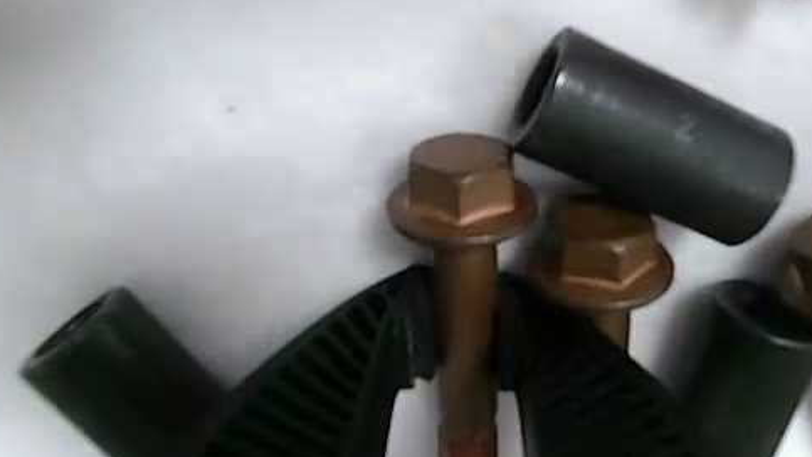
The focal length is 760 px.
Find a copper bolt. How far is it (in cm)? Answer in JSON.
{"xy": [601, 262], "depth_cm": 11.0}
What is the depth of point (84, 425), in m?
0.108
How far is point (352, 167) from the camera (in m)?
0.113
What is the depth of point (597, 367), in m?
0.104
